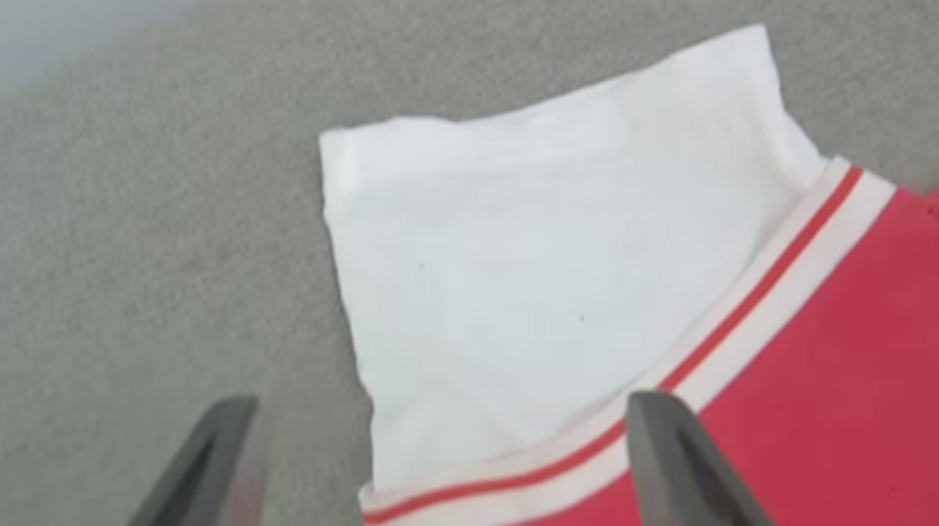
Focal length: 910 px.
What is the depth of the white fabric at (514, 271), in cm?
27.5
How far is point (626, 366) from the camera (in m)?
0.25
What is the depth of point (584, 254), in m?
0.27
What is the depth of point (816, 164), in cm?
28.0
